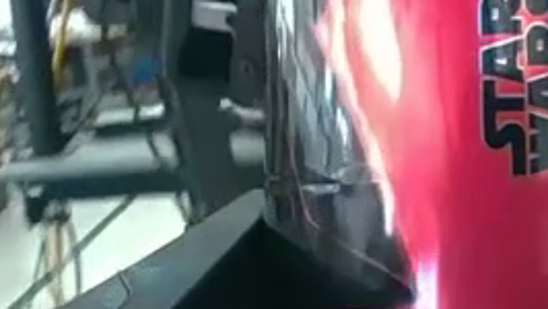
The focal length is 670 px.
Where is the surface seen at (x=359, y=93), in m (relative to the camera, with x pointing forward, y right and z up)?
(0.075, 0.010, 0.007)

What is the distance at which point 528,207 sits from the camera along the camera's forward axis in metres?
0.067

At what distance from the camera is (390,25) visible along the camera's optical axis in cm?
7.4

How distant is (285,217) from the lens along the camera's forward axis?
0.085 meters

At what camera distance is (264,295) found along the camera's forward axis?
9.6cm

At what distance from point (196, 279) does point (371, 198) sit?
0.070 feet

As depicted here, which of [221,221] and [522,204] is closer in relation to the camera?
[522,204]

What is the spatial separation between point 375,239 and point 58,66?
1.100m

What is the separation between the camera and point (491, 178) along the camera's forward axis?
68mm

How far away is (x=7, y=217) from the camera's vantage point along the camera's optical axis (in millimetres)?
4211

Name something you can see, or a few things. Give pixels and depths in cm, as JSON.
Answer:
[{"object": "can", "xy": [522, 81], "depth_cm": 6.8}]

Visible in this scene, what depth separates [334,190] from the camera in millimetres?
77

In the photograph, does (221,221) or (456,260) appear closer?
(456,260)

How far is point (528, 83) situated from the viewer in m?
0.068

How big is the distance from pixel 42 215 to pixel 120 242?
2398 mm

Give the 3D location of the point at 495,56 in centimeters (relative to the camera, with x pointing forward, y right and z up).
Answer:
(6.9, 2.4, 1.0)

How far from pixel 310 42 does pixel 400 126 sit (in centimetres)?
1.6

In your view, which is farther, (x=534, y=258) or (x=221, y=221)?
(x=221, y=221)
